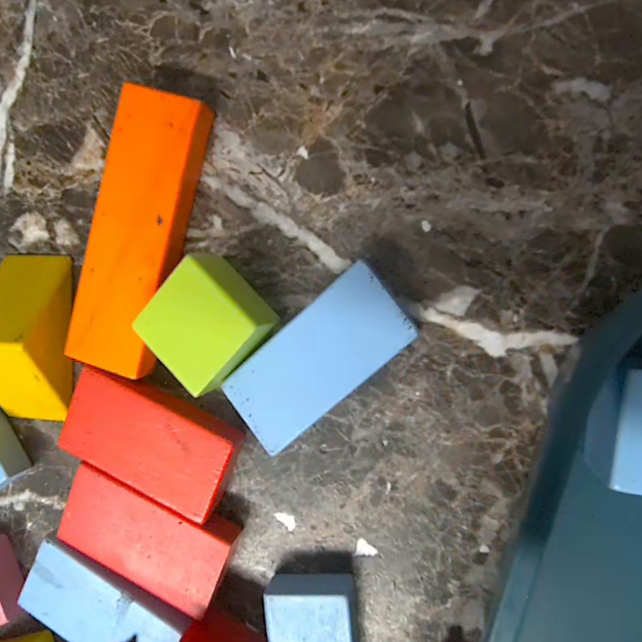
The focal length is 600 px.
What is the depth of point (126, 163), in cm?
19.8
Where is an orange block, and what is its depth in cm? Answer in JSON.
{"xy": [160, 130], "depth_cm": 19.4}
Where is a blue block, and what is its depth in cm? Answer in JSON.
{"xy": [344, 337], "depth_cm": 18.5}
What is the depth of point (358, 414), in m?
0.20
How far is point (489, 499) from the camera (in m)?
0.19
